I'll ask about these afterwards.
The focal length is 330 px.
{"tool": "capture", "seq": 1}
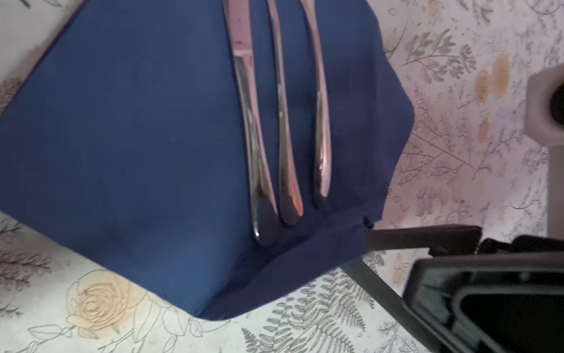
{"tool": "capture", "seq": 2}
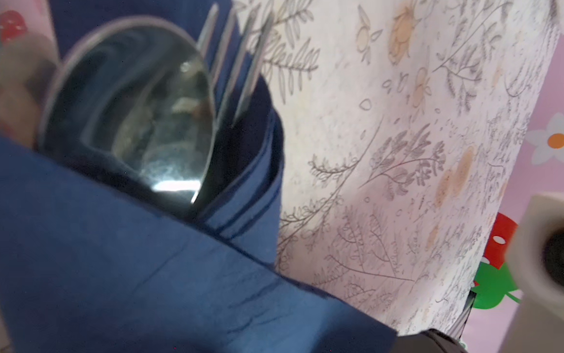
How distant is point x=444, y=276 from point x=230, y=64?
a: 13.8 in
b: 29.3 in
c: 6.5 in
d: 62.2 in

a

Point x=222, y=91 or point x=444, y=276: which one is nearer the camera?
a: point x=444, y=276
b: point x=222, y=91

b

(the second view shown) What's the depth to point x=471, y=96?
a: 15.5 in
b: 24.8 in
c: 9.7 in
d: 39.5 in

c

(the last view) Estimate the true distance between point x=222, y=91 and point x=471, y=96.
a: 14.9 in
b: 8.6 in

b

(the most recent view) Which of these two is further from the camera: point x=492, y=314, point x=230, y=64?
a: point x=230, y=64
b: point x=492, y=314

b

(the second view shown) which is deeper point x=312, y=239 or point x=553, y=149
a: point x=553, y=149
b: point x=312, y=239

a

